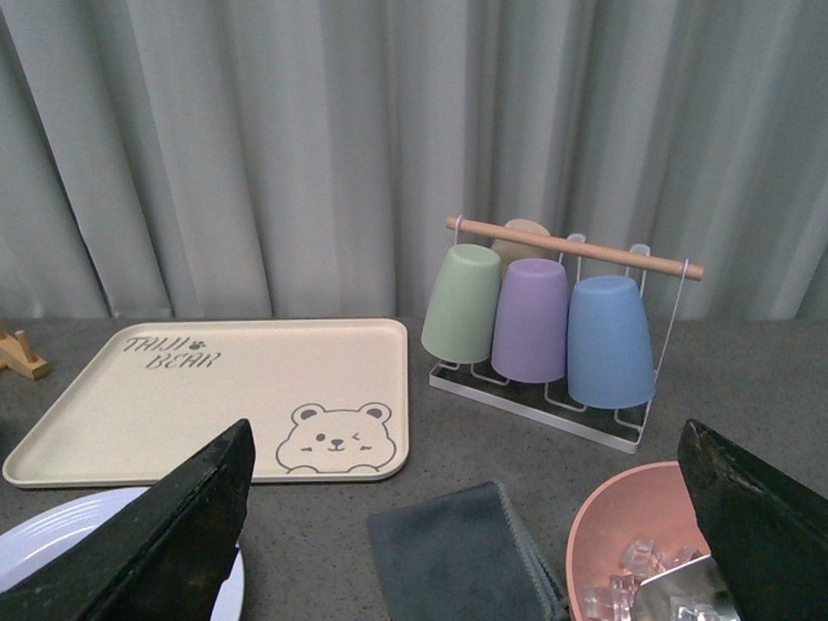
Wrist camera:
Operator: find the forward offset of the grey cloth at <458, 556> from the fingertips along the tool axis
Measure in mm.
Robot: It's 174 mm.
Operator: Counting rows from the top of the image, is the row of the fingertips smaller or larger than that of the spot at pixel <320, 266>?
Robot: The row number is larger for the fingertips.
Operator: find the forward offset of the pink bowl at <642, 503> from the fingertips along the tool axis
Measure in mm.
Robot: It's 172 mm.
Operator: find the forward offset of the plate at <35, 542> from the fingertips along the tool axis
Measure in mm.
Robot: It's 174 mm.
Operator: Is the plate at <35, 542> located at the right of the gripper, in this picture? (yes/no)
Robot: No.
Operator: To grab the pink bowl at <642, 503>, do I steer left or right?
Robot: The pink bowl at <642, 503>? right.
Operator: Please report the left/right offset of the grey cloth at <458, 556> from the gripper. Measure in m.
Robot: From here, 0.025 m right.
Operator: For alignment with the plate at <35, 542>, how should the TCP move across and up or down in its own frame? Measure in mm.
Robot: Aligning the claw with the plate at <35, 542> in the gripper's frame takes 298 mm left and 276 mm down.
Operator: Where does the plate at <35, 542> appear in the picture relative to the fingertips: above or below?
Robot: The plate at <35, 542> appears below the fingertips in the picture.
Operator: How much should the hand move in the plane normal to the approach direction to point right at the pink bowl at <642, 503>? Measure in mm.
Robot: The gripper should go 152 mm right and 226 mm down.
